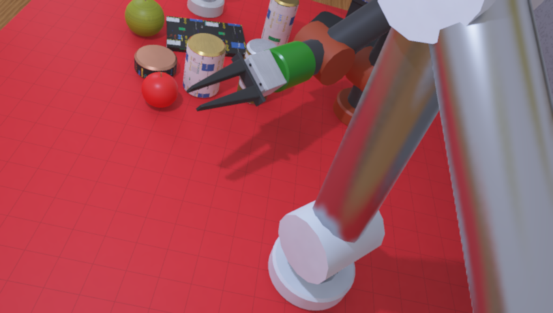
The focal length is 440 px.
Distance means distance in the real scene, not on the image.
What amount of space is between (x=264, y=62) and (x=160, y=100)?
0.772 ft

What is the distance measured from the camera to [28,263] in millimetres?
597

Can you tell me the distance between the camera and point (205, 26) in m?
1.06

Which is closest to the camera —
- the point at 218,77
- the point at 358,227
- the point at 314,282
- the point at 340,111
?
the point at 358,227

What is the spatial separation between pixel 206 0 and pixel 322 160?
1.711ft

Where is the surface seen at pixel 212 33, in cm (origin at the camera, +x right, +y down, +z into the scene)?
(-15.1, -29.1, 104.9)

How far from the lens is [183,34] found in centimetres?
101.8

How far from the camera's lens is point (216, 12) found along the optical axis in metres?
1.10

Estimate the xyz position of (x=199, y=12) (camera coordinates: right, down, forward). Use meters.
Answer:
(-0.191, -0.355, 1.094)

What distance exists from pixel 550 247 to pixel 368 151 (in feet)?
0.67

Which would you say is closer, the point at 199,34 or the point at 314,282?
the point at 314,282

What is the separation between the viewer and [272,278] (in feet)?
2.16

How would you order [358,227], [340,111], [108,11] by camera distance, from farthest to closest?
[108,11] → [340,111] → [358,227]

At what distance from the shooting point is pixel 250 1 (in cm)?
121.6

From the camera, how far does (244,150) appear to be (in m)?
0.83

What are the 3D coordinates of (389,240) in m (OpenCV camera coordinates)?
(0.197, 0.146, 0.772)

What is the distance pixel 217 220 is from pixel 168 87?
275 mm

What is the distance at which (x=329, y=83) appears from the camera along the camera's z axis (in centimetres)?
83.7

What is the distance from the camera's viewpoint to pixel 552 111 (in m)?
0.31

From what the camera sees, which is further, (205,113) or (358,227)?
(205,113)

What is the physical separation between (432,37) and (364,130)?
13.2 cm

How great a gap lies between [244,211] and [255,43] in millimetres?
337
